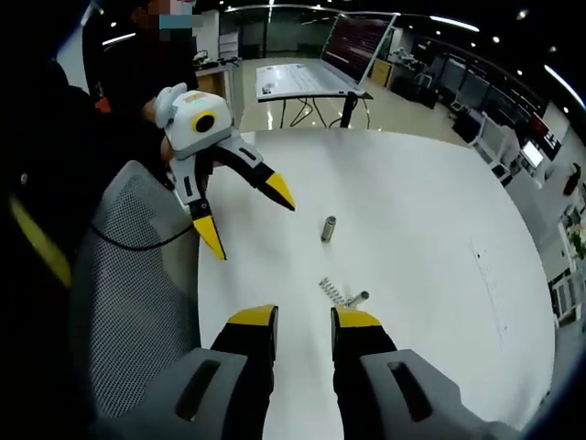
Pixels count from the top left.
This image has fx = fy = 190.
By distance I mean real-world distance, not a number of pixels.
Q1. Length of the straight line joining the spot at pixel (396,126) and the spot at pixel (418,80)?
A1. ~284.5cm

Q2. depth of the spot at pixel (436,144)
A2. ~59.3cm

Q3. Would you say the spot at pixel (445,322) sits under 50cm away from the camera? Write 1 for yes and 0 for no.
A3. 1

